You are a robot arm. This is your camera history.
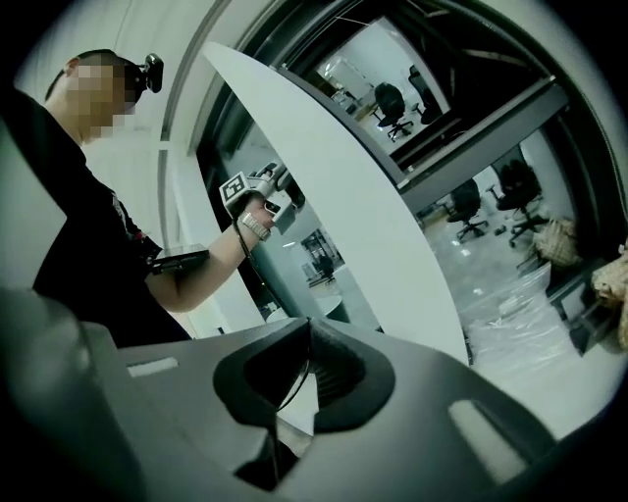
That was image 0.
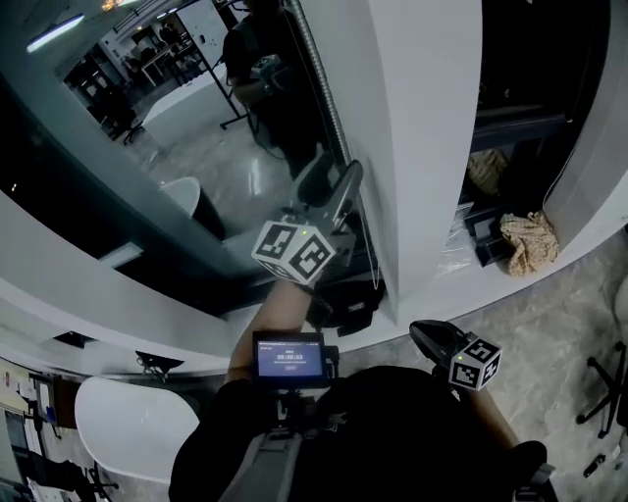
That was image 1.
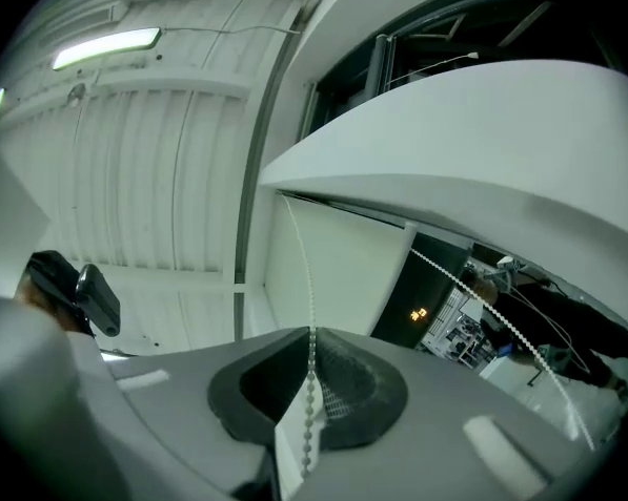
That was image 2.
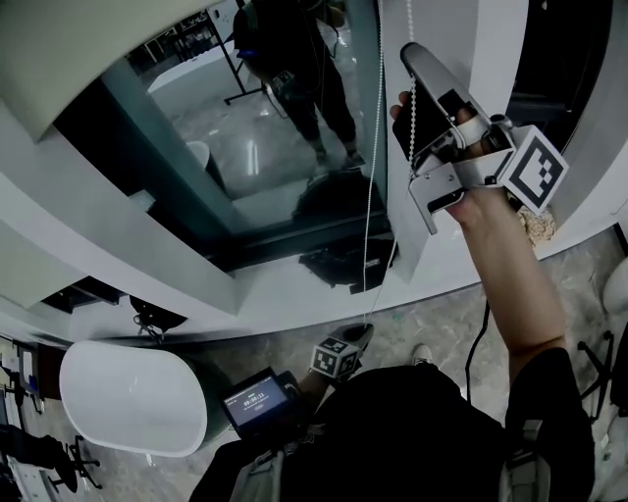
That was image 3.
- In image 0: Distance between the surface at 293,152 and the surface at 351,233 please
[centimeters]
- About 14 cm.
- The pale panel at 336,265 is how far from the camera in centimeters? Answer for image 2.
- About 37 cm.
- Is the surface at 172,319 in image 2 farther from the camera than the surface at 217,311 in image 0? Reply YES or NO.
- YES.
